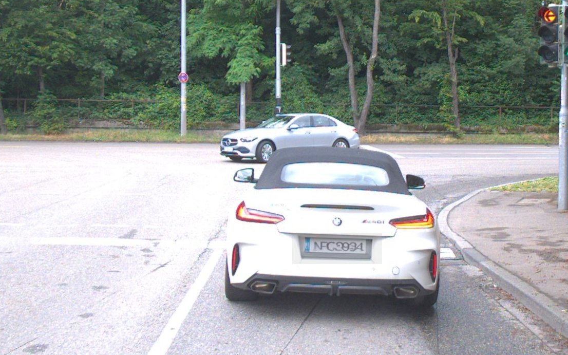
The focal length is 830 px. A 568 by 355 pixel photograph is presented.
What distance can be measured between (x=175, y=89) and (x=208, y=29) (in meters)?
3.55

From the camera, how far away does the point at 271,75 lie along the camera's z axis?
39422 mm

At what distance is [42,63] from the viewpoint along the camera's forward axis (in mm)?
36785

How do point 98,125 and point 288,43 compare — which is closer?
point 98,125

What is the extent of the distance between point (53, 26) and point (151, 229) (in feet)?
89.2

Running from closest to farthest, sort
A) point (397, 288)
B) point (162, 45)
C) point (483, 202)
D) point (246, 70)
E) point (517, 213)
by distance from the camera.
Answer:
point (397, 288) → point (517, 213) → point (483, 202) → point (246, 70) → point (162, 45)

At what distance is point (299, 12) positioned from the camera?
123ft

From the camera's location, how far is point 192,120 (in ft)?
128

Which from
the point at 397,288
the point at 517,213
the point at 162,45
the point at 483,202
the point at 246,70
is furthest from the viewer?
the point at 162,45

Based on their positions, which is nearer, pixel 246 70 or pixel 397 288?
pixel 397 288

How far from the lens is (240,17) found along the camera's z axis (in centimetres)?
3960

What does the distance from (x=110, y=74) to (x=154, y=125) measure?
301cm

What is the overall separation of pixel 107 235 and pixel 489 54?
3143cm

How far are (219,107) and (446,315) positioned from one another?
3348cm

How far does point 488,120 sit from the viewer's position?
3945 centimetres

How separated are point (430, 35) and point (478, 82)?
380cm

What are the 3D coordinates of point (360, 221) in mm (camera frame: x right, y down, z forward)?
(598, 326, 6439)

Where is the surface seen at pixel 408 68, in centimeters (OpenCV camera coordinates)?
(608, -506, 4013)

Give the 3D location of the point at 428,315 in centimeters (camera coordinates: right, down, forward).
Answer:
(120, 109, 693)

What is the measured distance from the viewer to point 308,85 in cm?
4054

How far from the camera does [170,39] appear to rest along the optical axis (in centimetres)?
4150

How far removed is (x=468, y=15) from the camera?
3832 cm

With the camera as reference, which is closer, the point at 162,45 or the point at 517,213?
the point at 517,213
